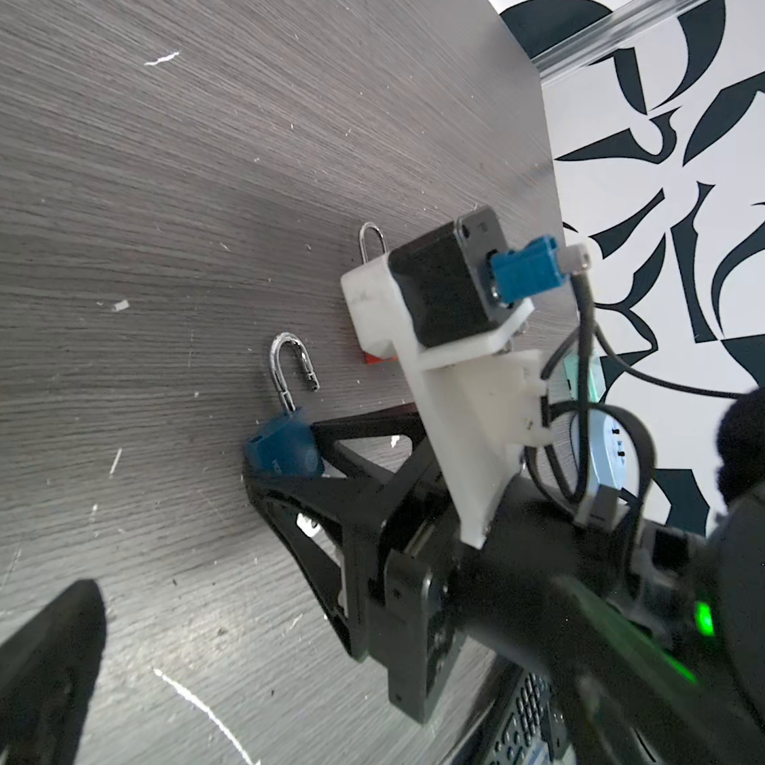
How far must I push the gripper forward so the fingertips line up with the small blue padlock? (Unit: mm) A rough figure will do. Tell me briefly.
Something like 114 mm.
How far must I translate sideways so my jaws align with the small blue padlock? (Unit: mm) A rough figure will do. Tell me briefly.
Roughly 15 mm left.
